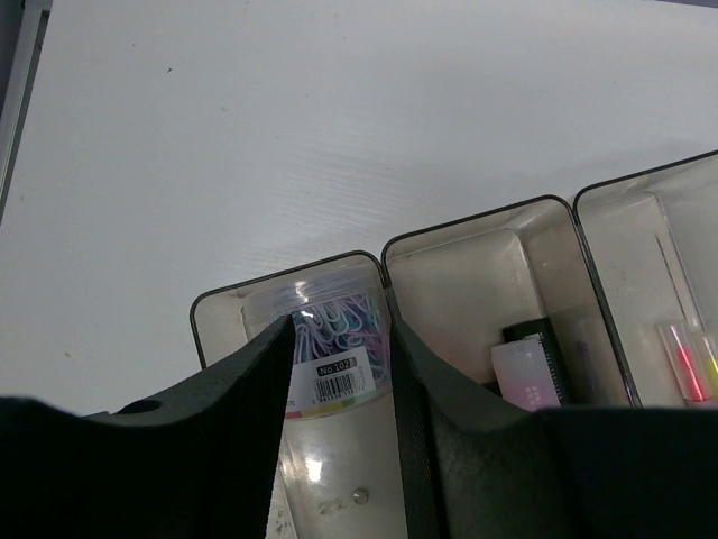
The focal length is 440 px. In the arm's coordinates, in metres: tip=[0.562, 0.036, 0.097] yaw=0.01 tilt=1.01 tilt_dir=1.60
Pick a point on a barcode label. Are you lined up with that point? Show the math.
Barcode label: pixel (334, 378)
Spot straight below the gripper: (344, 325)
Offset right in the picture ≈ -0.003 m
Offset up in the picture ≈ -0.020 m
Picture right, in the arm's axes = (cos(yaw), sin(yaw)) = (cos(0.01), sin(0.01)) = (1.000, 0.010)
Picture up, in the arm's axes = (-sin(yaw), cos(yaw)) = (-0.010, 1.000)
Move = offset right · picture right + offset up · picture up = -0.003 · (1.000, 0.010) + (-0.020) · (-0.010, 1.000) = (-0.003, -0.020) m
Target = tip + move = (0.562, 0.036) + (-0.003, -0.020) = (0.559, 0.016) m
Distance to move = √((-0.003)² + (-0.020)²) = 0.02022 m
Lined up (within 0.02 m)? 0.02022 ≥ 0.02, so no
